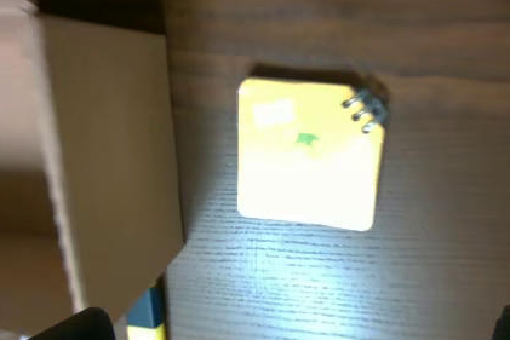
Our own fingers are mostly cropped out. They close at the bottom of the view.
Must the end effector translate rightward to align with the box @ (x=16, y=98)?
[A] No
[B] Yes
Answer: A
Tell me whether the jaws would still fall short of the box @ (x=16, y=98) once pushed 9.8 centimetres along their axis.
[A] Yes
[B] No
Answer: A
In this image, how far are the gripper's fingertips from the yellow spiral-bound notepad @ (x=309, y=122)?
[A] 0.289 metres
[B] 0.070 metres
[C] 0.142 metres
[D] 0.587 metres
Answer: C
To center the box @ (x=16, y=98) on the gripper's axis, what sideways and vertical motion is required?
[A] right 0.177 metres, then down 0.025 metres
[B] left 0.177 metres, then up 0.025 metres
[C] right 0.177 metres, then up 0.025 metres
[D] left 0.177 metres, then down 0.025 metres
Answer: B
